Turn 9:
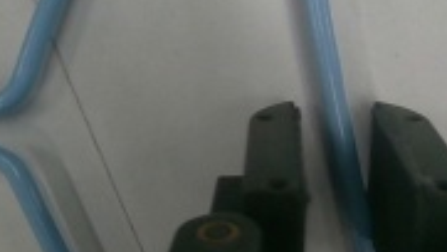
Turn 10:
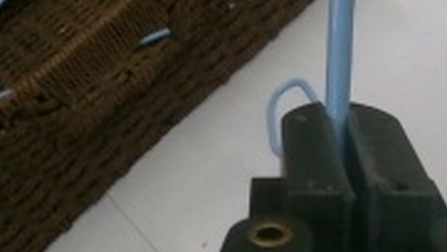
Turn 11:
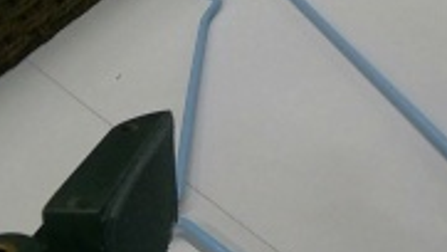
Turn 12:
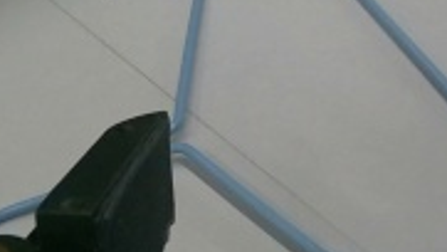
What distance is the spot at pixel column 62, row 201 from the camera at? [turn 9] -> 116 mm
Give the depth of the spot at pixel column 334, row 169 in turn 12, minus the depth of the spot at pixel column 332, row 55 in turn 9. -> 84 mm
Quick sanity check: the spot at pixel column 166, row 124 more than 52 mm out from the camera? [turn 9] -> yes
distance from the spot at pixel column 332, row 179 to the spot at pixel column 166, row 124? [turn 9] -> 36 mm
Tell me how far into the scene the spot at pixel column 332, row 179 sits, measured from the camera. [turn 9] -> 108 mm
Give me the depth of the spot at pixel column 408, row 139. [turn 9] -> 79 mm
